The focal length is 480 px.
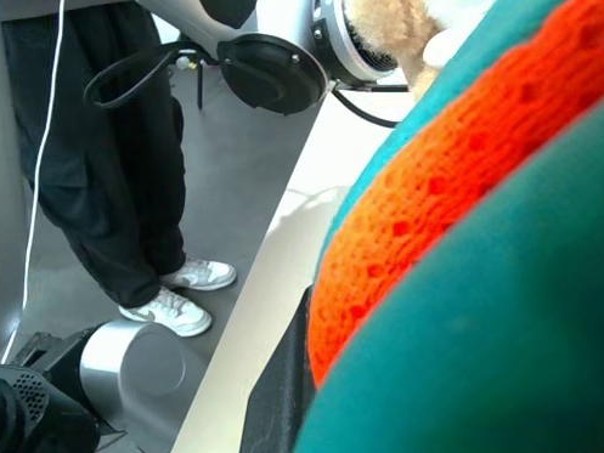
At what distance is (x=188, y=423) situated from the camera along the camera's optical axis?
285 mm

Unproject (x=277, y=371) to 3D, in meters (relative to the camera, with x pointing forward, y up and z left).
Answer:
(0.072, -0.022, 0.004)

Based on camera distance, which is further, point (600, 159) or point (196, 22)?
point (196, 22)

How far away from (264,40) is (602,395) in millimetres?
261

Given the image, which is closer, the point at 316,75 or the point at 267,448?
the point at 267,448

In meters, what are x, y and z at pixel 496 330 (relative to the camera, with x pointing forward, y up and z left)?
(0.052, -0.012, -0.022)

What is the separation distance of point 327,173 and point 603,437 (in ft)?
1.265

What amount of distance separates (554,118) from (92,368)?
35.9 cm

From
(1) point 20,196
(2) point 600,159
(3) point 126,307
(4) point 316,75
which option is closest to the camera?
(2) point 600,159

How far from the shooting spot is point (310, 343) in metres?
0.066

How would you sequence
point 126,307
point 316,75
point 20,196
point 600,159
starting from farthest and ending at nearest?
1. point 126,307
2. point 316,75
3. point 20,196
4. point 600,159

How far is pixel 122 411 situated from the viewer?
342 millimetres

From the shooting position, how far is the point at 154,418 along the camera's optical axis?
14.14 inches

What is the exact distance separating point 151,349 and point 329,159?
225 millimetres

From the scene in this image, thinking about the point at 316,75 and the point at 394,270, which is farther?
the point at 316,75

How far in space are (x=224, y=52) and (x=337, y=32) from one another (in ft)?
0.229

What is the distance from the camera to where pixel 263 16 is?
0.279 m

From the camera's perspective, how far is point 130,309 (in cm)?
120.8

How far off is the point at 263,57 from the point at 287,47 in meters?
0.015

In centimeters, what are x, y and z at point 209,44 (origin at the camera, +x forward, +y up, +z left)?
(29.4, 10.9, 5.5)

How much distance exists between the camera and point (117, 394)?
0.336 meters

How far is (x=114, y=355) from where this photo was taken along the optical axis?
342 mm

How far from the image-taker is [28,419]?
0.255 m
